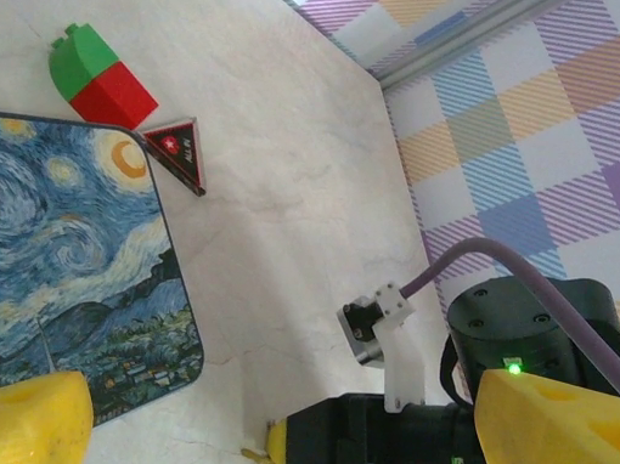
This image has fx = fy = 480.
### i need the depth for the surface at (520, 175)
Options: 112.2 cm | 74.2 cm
74.2 cm

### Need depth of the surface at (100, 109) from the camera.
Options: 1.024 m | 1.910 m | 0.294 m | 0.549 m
0.294 m

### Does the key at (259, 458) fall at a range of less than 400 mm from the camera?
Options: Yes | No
Yes

